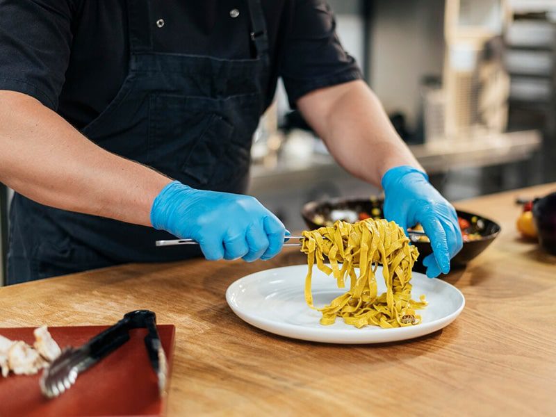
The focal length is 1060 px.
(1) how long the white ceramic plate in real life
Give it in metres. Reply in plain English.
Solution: It's 0.27 m long.
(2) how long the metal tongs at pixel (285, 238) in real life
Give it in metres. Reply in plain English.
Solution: It's 0.30 m long.
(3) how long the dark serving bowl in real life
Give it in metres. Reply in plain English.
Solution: It's 0.28 m long.
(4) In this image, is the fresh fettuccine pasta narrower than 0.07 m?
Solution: No.
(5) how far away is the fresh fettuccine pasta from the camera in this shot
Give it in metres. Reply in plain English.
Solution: Roughly 1.23 m from the viewpoint.
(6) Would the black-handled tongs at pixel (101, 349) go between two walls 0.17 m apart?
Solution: Yes.
